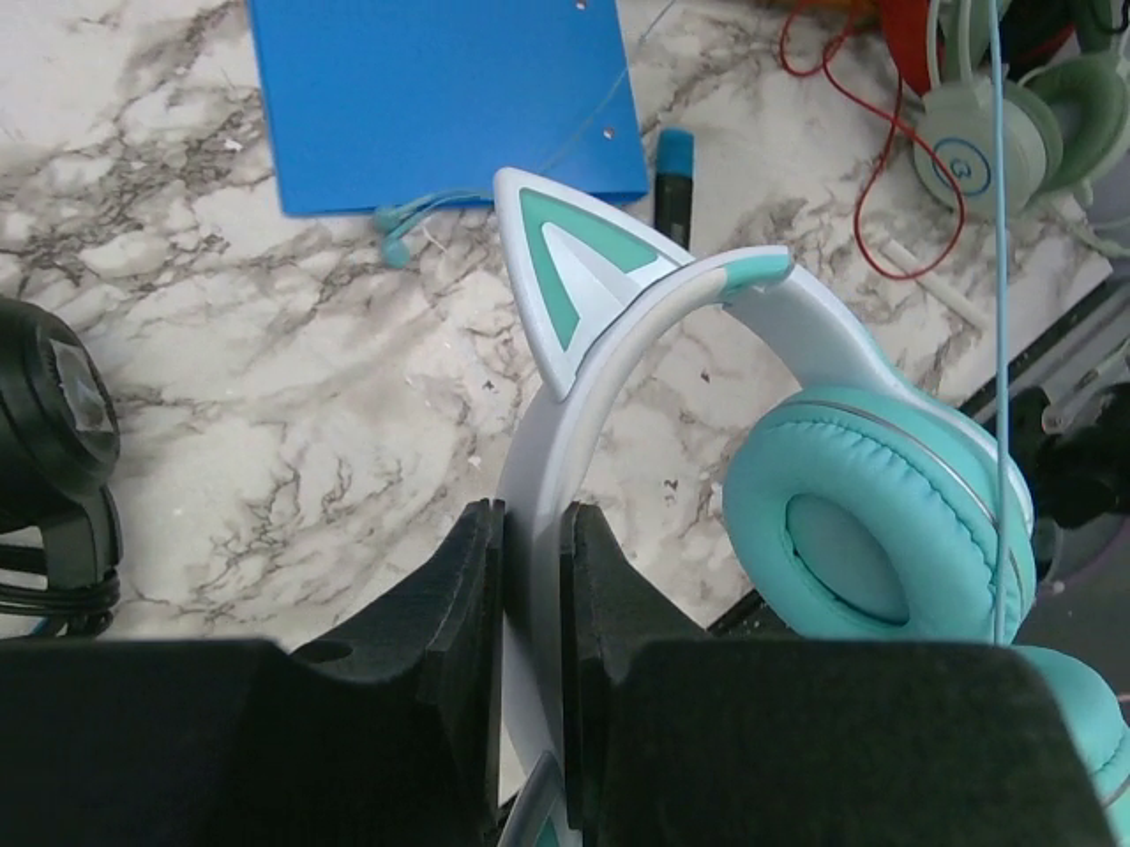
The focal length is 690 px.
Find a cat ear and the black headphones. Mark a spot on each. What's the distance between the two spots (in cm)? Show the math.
Cat ear: pixel (583, 256), depth ≈ 15.6 cm
Black headphones: pixel (60, 440), depth ≈ 27.2 cm
Difference across the image ≈ 21.0 cm
Depth difference = 27.2 - 15.6 = 11.6 cm
Straight-line distance = √(difference across the image² + depth difference²) = √(21.0² + 11.6²) = 24.0 cm
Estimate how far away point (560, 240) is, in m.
0.153
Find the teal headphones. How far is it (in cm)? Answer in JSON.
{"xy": [1049, 159], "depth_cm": 49.6}
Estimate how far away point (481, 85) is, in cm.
42.6
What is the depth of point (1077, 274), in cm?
63.5
